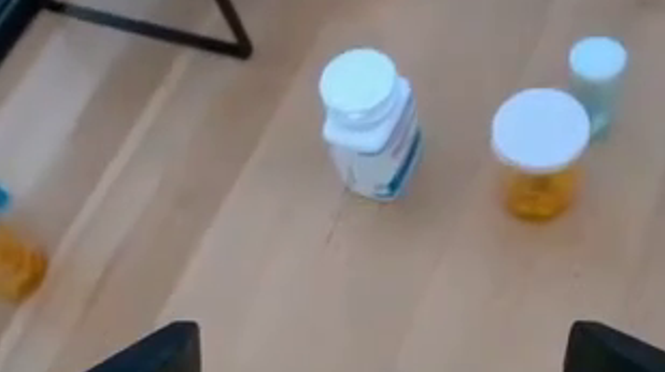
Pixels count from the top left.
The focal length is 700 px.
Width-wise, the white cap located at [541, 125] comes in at 0.044 metres.
